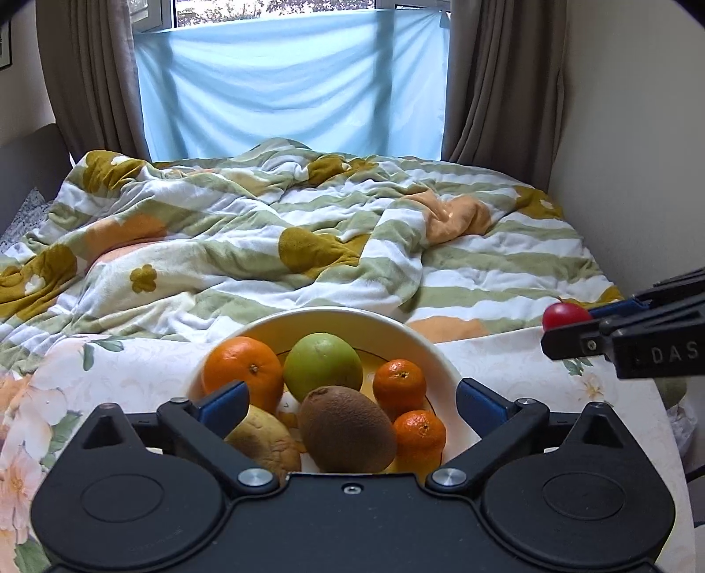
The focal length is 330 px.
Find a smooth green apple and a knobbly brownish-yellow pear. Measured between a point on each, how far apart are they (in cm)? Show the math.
Smooth green apple: at (324, 373), depth ~ 20.1 cm
Knobbly brownish-yellow pear: at (265, 441), depth ~ 15.3 cm
Difference across the image ~ 3.8 cm
Depth difference = 20.1 - 15.3 = 4.8 cm
Distance = sqrt(difference across the image**2 + depth difference**2) = sqrt(3.8**2 + 4.8**2) = 6.1 cm
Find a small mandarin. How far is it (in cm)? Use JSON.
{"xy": [419, 434], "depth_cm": 18.3}
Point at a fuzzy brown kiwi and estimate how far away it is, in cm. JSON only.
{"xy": [348, 430], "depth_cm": 16.4}
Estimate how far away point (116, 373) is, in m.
0.243
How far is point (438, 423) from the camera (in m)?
0.190
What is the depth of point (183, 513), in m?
0.046
